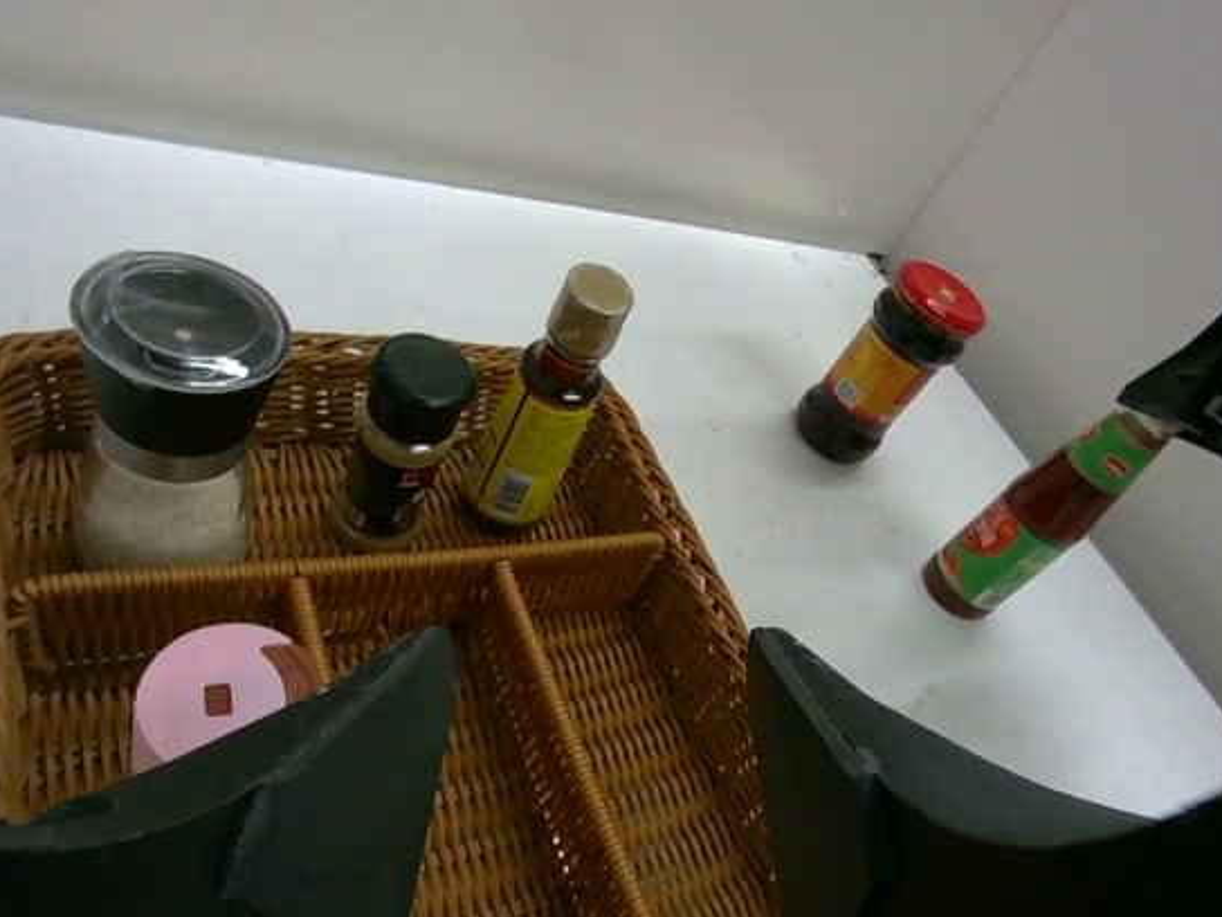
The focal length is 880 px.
Q1. Jaw opening for the yellow-labelled bottle, in cm?
A1. 3.5 centimeters

Q2. Estimate how far from the lens the yellow-labelled bottle is. (Unit: cm)
A2. 36.7 centimeters

Q3. Tell me how far into the scene the grey-lidded jar at pixel [183, 336] sits, measured from the camera. (Unit: cm)
A3. 26.6 centimeters

